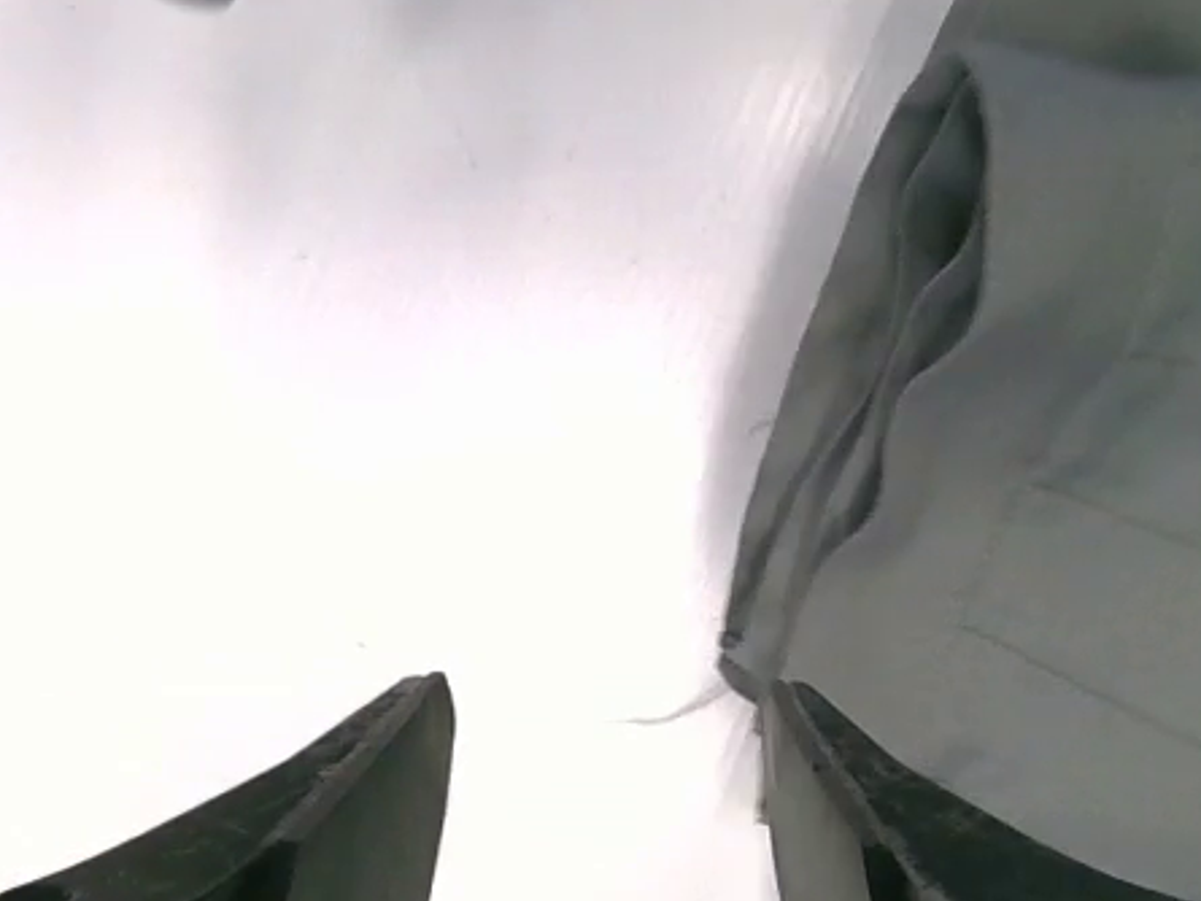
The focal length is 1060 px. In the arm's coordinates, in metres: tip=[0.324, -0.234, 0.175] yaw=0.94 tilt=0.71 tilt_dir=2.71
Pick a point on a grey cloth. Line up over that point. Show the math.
Grey cloth: pixel (1126, 513)
Where the gripper would land: (718, 526)
Offset right in the picture ≈ 0.109 m
Offset up in the picture ≈ 0.007 m
Picture right, in the arm's axes = (cos(yaw), sin(yaw)) = (cos(0.94), sin(0.94)) = (0.590, 0.808)
Picture up, in the arm's axes = (-sin(yaw), cos(yaw)) = (-0.808, 0.590)
Move = offset right × picture right + offset up × picture up = 0.109 × (0.590, 0.808) + 0.007 × (-0.808, 0.590) = (0.059, 0.092) m
Target = tip + move = (0.324, -0.234) + (0.059, 0.092) = (0.383, -0.142) m
Length of the move = √(0.059² + 0.092²) = 0.109 m
Lined up already (within 0.02 m)? 0.109 ≥ 0.02, so no
